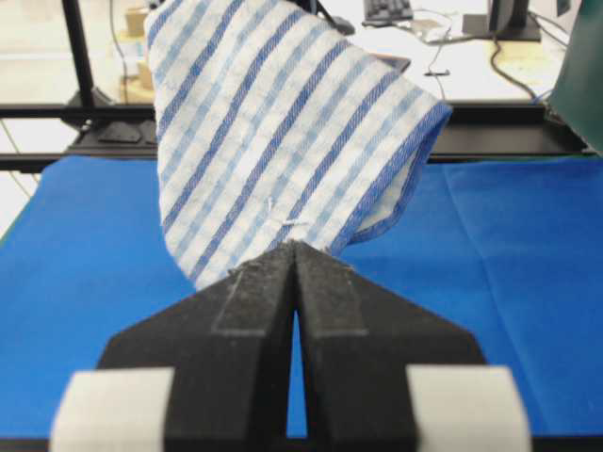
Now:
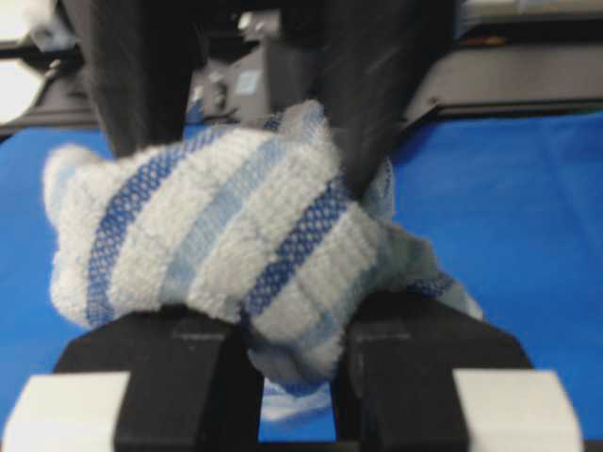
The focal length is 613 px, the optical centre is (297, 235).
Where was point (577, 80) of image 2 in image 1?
[473, 145]
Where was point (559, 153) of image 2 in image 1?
[455, 183]
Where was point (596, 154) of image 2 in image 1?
[480, 184]
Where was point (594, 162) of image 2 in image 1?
[478, 188]
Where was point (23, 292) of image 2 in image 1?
[70, 246]
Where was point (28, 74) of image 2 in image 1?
[68, 127]
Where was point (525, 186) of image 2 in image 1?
[429, 199]
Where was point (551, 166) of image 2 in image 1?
[448, 189]
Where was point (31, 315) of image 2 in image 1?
[76, 259]
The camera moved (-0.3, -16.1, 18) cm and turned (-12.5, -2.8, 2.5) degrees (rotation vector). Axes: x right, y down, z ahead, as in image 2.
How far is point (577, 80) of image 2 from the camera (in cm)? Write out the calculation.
In image 1: (473, 145)
Lens distortion: small
Without the rotation = (473, 145) rotated by (12.5, 2.8, -2.5) degrees = (510, -10)
Shift in y = -10 - 80 = -90 px
Pixels from centre = -10 - 235 = -245 px
Depth = (focal length · move down - pixels from centre · move ahead) / shift = (613 · (-16.1) - (-245) · 18) / (-90) = (-9869.3 - (-4410)) / (-90) = -5459.3 / (-90) = 60.7 cm
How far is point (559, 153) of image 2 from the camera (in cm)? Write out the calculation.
In image 1: (455, 183)
Lens distortion: small
Without the rotation = (455, 183) rotated by (12.5, 2.8, -2.5) degrees = (490, 34)
Shift in y = 34 - 153 = -119 px
Pixels from centre = 34 - 235 = -201 px
Depth = (focal length · move down - pixels from centre · move ahead) / shift = (613 · (-16.1) - (-201) · 18) / (-119) = (-9869.3 - (-3618)) / (-119) = -6251.3 / (-119) = 52.5 cm
